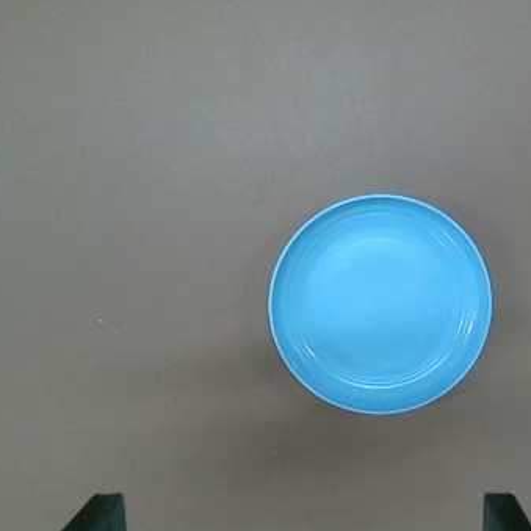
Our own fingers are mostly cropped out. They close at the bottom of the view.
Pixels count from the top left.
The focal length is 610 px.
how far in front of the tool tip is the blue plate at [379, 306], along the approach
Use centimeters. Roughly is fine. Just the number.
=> 39
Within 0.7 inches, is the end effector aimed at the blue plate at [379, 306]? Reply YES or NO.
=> NO.
